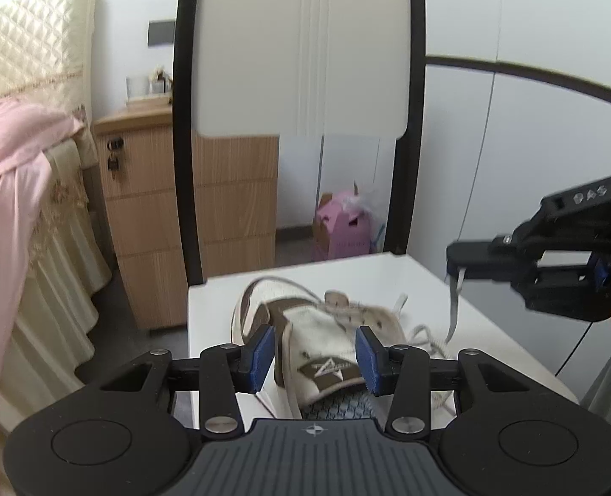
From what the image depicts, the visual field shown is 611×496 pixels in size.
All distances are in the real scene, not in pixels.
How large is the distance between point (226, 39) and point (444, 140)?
527mm

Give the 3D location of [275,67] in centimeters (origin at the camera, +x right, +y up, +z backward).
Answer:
(-3.7, 21.8, -34.0)

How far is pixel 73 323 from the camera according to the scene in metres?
0.49

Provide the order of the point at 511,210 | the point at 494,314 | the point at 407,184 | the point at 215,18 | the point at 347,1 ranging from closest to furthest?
the point at 215,18, the point at 347,1, the point at 407,184, the point at 511,210, the point at 494,314

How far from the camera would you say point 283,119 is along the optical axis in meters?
0.37

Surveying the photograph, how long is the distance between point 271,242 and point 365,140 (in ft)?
1.44

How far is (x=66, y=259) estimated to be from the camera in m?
0.54

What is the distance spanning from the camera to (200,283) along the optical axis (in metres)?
0.40

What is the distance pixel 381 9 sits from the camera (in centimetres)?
34.5

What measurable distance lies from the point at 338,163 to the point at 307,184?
0.20 metres

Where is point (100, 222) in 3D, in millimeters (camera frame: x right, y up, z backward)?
(-681, 90, -902)

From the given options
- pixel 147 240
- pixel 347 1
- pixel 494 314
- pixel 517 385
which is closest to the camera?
pixel 517 385

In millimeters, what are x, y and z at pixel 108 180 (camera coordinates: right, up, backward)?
(-416, 144, -571)

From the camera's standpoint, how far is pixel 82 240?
658mm

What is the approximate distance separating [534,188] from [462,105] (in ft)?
0.80

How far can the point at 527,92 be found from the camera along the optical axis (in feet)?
1.37

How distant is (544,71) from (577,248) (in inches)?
18.45

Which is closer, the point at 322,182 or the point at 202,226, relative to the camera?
the point at 202,226

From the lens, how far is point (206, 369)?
84 mm

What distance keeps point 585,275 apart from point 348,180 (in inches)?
37.61

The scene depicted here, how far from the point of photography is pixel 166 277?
735 mm

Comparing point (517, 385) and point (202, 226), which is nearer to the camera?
point (517, 385)

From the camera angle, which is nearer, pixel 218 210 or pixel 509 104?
pixel 509 104
